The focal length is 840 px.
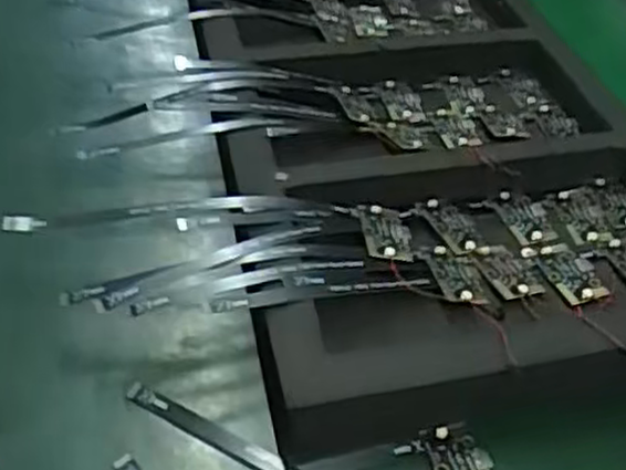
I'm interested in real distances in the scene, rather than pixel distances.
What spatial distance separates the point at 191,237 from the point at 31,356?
8.6cm

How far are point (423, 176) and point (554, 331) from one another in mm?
109

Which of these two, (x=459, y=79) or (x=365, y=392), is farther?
(x=459, y=79)

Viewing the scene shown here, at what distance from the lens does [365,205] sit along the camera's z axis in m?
0.40

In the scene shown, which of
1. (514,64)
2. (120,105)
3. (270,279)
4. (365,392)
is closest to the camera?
(365,392)

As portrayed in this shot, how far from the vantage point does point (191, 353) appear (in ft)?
1.24

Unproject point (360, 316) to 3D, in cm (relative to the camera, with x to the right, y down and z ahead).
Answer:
(1.9, 3.3, 34.0)

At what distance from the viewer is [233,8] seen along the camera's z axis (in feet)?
1.72

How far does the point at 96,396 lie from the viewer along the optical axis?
35.3 cm

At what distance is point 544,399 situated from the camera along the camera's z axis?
0.33 meters

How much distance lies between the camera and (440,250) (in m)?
0.39

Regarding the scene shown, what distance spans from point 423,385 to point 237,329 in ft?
0.30

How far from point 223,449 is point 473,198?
18.0cm

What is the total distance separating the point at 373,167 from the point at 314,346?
121 millimetres

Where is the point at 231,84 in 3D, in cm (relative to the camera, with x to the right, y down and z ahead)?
(-4.5, -8.3, 46.5)

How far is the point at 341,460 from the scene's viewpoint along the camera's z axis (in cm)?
32.1

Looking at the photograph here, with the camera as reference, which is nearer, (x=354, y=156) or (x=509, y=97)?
(x=354, y=156)

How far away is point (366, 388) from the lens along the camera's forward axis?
311 mm

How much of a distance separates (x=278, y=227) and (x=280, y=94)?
120 millimetres

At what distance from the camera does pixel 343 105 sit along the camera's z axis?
477mm

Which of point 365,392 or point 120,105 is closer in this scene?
point 365,392

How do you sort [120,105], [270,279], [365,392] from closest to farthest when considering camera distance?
[365,392] → [270,279] → [120,105]

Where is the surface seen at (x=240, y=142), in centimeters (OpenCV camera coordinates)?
(-3.7, -4.8, 43.2)
